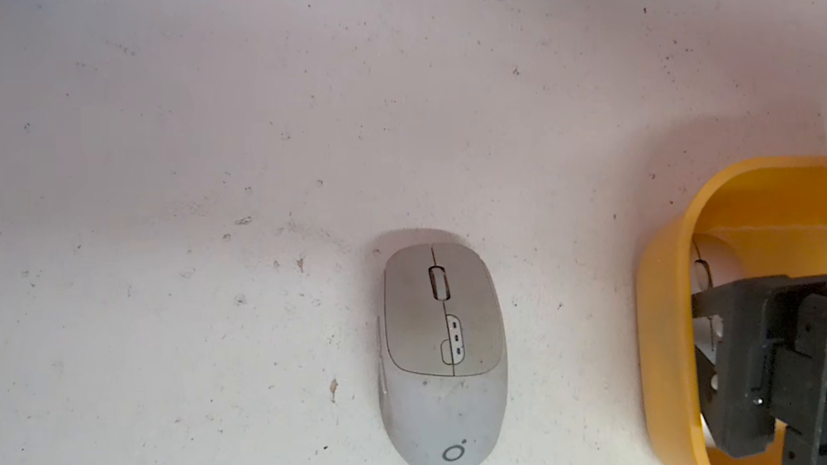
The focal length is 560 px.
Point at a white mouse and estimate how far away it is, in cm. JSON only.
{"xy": [439, 326], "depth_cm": 26.0}
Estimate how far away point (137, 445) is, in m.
0.269
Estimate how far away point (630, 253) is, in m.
0.313
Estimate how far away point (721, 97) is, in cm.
32.8
